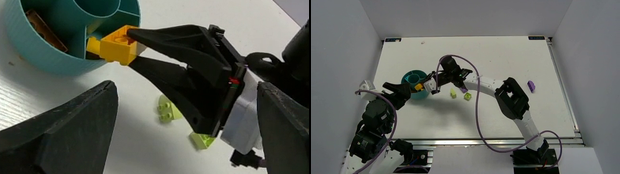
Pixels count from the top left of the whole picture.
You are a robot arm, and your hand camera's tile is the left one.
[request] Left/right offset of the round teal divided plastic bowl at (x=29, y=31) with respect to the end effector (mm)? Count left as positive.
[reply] 168
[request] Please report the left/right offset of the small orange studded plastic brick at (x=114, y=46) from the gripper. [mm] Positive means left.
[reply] 76
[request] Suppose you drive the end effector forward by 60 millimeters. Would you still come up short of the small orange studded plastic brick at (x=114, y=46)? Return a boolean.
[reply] True
